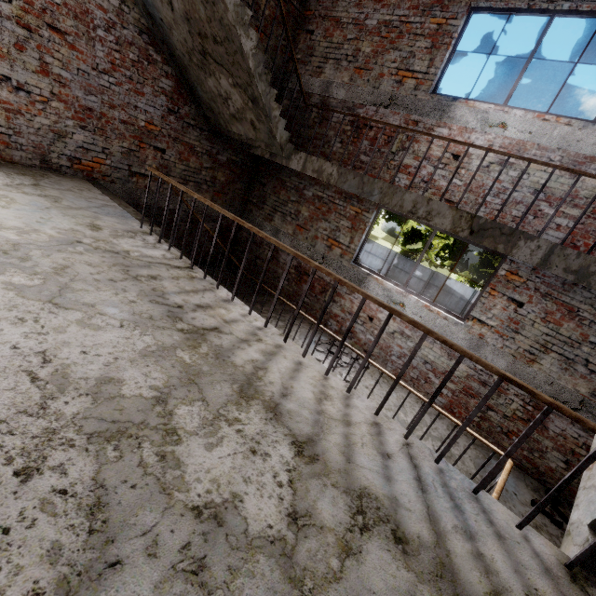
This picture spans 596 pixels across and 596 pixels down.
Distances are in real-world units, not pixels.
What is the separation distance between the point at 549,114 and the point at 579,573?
19.3 ft

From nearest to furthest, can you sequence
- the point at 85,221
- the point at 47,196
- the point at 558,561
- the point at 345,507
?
the point at 345,507
the point at 558,561
the point at 85,221
the point at 47,196

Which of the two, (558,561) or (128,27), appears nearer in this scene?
(558,561)

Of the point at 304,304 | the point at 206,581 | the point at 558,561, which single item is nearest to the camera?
the point at 206,581

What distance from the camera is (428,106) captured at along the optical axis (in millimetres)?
5586

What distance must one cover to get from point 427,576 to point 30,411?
204 centimetres

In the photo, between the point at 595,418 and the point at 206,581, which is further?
the point at 595,418

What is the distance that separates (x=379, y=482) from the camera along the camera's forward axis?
5.84 ft

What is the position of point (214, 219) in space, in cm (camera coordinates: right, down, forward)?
(-223, -211, 799)

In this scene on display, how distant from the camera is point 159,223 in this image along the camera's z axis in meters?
6.89

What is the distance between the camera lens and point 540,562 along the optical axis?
5.56 feet

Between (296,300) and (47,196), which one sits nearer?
(47,196)

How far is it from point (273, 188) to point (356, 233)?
8.99ft

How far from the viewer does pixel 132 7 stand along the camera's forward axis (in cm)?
475

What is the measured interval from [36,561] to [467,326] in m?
6.09

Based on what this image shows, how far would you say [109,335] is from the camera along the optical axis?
205 cm

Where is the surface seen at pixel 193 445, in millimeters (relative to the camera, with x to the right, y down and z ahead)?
(-548, 772, 1560)

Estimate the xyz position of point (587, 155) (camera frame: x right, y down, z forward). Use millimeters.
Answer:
(4294, -2123, 4426)

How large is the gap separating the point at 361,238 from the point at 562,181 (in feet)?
11.1

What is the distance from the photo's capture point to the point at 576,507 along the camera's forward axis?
208 centimetres

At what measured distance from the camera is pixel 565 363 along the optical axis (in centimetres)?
479

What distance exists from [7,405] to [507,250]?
4.82 meters

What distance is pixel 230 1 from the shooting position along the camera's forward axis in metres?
3.58
